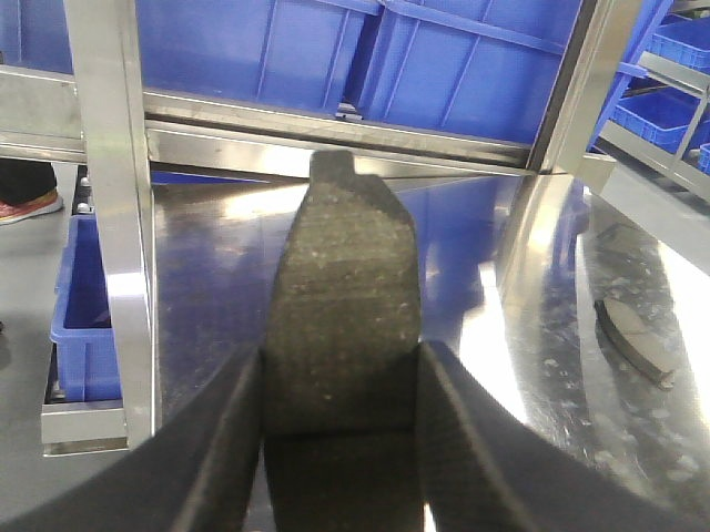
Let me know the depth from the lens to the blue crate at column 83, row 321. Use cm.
93.7 cm
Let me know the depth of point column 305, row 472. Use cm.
11.8 cm
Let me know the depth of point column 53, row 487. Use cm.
108.7 cm
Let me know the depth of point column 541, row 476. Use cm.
7.1 cm
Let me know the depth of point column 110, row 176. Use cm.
63.5 cm
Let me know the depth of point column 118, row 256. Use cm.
69.6 cm
